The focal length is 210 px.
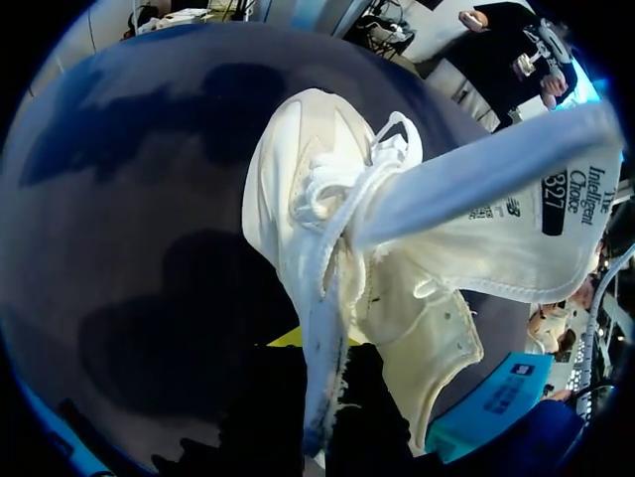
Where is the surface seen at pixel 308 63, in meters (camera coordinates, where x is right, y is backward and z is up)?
(-0.010, -0.206, 0.244)

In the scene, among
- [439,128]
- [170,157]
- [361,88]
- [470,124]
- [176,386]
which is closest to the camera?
[176,386]

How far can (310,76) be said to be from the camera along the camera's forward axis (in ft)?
0.662

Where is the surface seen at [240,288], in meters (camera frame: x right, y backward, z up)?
(-0.055, -0.145, -0.033)

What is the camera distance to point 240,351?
136 millimetres

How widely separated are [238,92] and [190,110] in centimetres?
5.4

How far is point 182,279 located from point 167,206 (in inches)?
2.32

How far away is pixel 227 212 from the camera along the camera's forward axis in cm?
15.0

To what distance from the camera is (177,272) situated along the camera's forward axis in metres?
0.130

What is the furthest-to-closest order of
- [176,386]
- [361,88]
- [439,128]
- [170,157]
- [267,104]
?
[439,128] → [361,88] → [267,104] → [170,157] → [176,386]

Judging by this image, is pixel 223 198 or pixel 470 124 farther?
pixel 470 124

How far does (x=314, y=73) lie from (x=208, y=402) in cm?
37.0

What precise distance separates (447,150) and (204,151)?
347mm

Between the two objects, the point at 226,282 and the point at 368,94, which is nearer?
the point at 226,282

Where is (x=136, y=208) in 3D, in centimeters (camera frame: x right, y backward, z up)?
(-14.6, -12.2, 2.9)

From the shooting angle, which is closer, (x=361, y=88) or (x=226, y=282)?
(x=226, y=282)

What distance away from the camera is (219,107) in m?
0.158

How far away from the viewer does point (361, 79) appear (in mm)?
233

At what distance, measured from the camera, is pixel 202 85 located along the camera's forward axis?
0.154 meters

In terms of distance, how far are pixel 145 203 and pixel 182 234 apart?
0.046m

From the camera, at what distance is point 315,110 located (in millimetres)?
130

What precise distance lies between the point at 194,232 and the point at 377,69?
1.219ft

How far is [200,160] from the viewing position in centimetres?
14.7
